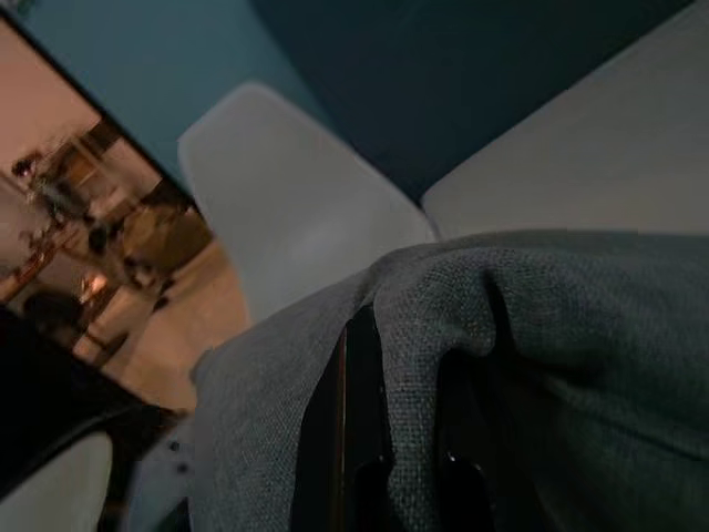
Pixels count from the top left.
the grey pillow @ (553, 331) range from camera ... 8.2 cm
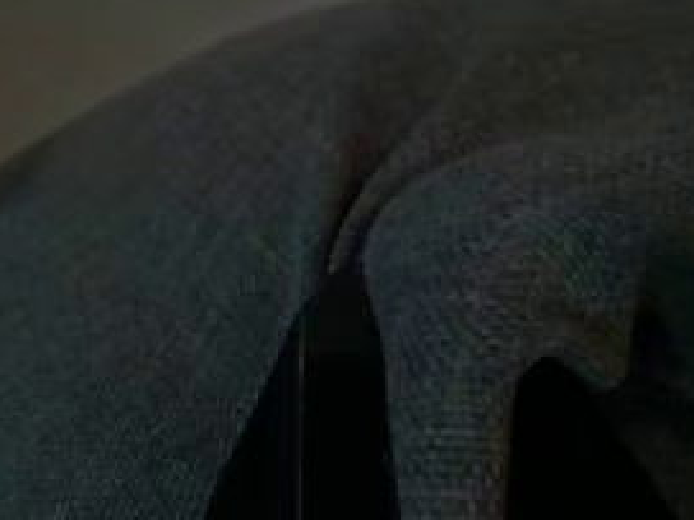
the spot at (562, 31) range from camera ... 13.1 cm
